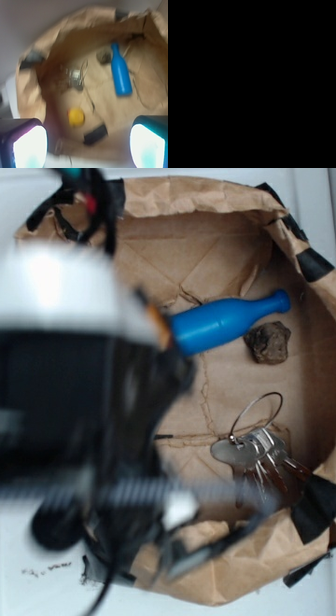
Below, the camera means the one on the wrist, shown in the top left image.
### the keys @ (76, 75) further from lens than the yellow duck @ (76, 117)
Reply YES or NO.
YES.

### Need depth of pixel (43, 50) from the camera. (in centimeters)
15.8 centimeters.

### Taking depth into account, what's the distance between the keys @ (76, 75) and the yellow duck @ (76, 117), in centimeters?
8.8 centimeters.

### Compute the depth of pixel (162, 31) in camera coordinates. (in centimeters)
14.2 centimeters.

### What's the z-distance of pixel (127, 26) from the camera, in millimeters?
185 millimeters.

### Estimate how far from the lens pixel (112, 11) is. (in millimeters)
152 millimeters.

